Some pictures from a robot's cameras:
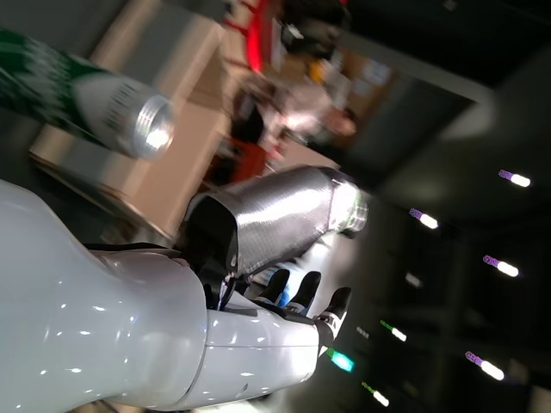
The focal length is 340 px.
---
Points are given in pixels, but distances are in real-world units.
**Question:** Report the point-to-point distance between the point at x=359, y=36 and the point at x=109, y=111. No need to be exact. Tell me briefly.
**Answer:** They're about 3.4 meters apart.

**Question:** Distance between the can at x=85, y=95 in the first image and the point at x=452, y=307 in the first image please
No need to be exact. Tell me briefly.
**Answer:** Just about 5.4 meters.

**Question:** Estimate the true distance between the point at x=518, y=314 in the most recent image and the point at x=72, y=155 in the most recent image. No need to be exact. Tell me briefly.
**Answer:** It's about 4.8 meters.

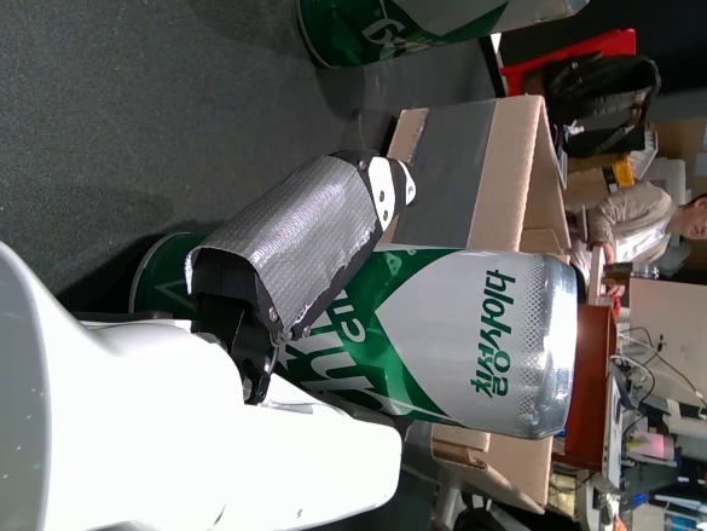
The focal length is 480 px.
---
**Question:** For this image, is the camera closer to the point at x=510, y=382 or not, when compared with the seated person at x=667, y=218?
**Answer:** yes

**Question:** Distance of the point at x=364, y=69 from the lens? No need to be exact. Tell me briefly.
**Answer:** The point at x=364, y=69 sits about 0.3 meters away.

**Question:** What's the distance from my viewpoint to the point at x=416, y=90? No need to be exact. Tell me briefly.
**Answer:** 0.4 meters, roughly.

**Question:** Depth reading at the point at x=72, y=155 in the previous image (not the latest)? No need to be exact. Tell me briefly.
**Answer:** It's roughly 0.3 meters from the lens.

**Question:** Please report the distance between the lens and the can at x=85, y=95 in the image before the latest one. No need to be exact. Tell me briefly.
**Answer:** Depth: 0.2 meters.

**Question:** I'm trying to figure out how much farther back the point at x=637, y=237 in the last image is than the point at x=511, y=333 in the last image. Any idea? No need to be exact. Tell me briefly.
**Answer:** 1.9 meters more distance.

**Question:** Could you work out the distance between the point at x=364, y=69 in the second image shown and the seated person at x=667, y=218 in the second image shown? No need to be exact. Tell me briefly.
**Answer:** It's about 2.2 meters.

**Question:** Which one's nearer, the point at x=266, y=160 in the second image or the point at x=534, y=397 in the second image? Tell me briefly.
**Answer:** Closer: the point at x=534, y=397 in the second image

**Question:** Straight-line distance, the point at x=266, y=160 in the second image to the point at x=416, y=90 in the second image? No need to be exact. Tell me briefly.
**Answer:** About 0.2 meters.

